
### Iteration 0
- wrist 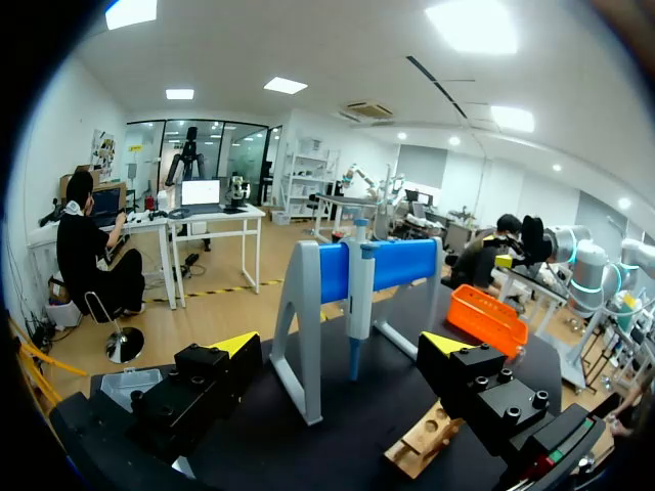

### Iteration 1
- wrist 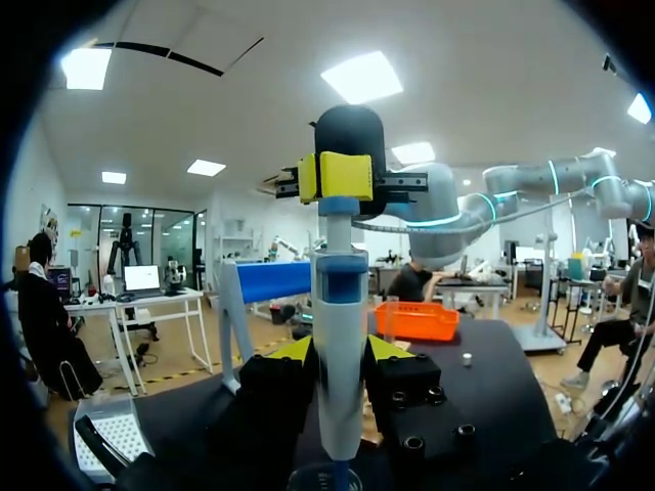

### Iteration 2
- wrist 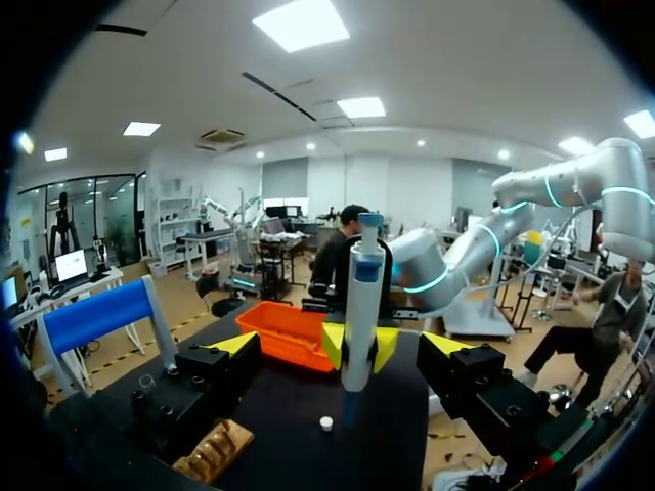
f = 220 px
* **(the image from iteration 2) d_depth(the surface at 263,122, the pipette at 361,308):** 2.82 m
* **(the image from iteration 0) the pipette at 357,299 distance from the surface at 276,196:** 4.90 m
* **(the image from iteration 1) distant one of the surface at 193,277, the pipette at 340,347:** the surface at 193,277
